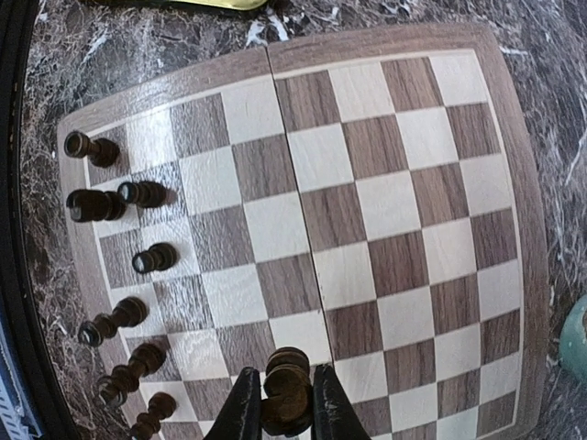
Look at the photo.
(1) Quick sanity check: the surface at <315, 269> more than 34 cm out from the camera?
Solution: No.
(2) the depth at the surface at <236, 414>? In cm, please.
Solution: 6.2 cm.
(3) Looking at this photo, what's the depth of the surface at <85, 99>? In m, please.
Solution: 0.185 m.
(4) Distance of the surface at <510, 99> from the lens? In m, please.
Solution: 0.143 m.
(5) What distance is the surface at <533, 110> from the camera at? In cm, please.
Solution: 17.3 cm.
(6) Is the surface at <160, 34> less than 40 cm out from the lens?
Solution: Yes.
